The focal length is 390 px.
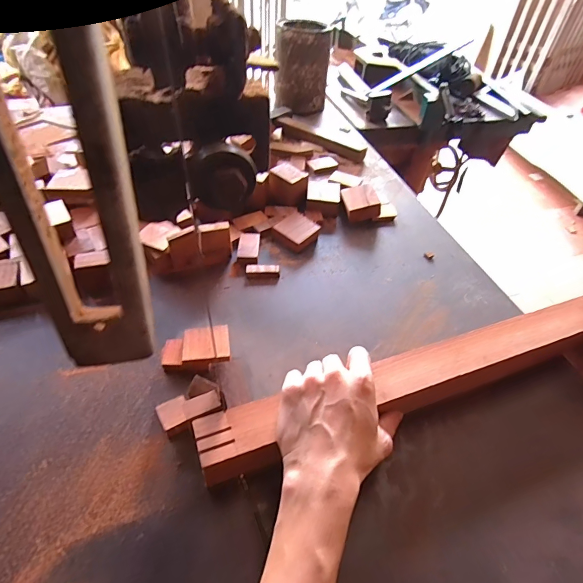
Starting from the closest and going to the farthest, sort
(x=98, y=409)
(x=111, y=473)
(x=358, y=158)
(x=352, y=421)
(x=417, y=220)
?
(x=352, y=421)
(x=111, y=473)
(x=98, y=409)
(x=417, y=220)
(x=358, y=158)

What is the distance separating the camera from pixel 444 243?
628 millimetres

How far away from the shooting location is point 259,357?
0.457m

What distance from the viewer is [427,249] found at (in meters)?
0.608

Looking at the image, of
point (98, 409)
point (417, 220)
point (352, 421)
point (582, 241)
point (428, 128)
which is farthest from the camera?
point (582, 241)

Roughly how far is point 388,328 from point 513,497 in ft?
0.704

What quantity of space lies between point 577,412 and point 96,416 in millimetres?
517

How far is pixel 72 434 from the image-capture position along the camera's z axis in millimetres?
384

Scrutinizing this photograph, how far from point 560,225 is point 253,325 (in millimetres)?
2163

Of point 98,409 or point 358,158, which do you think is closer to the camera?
point 98,409

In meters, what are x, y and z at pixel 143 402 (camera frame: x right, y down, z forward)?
(-0.158, 0.118, 0.410)

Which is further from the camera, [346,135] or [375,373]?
[346,135]

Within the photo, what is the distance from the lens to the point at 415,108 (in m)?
1.025

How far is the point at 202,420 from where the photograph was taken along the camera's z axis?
1.130ft

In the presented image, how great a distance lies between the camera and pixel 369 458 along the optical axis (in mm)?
323

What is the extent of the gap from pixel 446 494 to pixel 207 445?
228 millimetres

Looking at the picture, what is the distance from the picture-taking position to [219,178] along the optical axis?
0.676ft

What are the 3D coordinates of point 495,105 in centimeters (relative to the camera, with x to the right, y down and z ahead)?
(57.1, -52.0, 108.4)

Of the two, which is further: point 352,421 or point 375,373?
point 375,373

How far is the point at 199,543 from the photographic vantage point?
329 millimetres

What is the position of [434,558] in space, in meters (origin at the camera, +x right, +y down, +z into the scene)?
(0.123, 0.229, 0.330)

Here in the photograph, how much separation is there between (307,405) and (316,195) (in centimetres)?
41.4

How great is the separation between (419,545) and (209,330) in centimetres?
29.3
